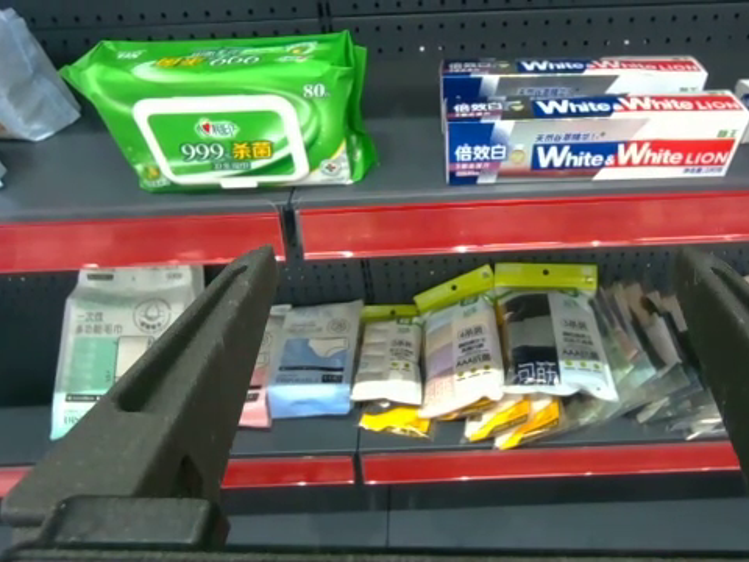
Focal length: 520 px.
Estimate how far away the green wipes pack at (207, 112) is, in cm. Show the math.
Physical size: about 18.7 cm
Edges: (102, 117), (359, 107)
Apparent size = sqrt((359 - 102)^2 + (117 - 107)^2) = 257 px
Distance = focal length * physical size / apparent size = 520 * 18.7 / 257 = 37.8 cm
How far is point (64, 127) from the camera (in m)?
0.526
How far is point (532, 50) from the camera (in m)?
0.600
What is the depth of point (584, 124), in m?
0.381
